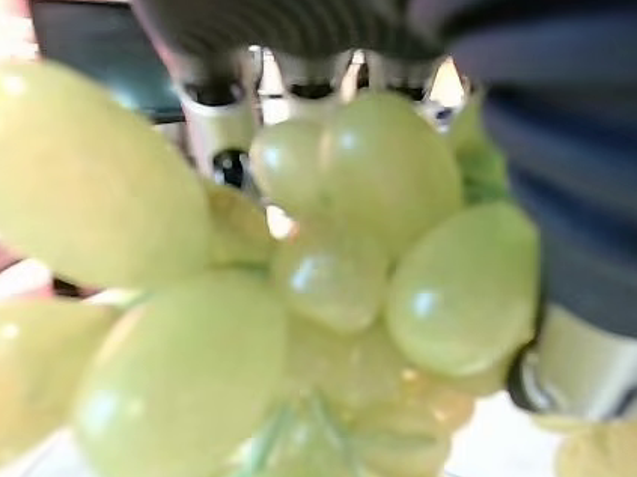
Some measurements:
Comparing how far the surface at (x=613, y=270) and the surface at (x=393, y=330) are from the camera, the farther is the surface at (x=393, y=330).
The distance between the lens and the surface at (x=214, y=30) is 7 centimeters.
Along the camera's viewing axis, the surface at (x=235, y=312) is 7 centimeters out.
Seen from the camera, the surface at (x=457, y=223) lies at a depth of 8 centimeters.
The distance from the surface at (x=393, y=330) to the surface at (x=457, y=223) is 2 centimeters.
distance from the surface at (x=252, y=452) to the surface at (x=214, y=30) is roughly 7 centimeters
